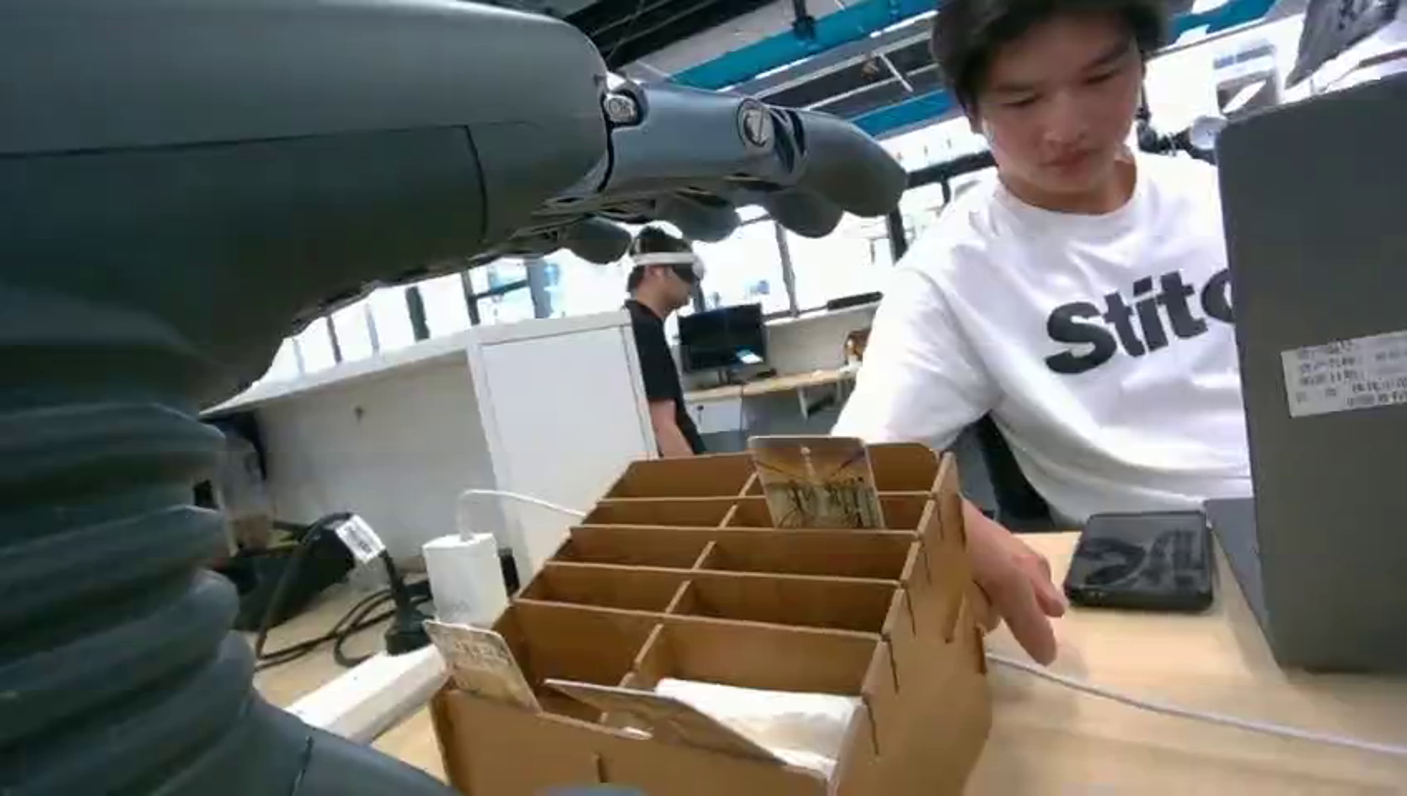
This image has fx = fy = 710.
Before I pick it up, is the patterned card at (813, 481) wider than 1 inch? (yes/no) yes
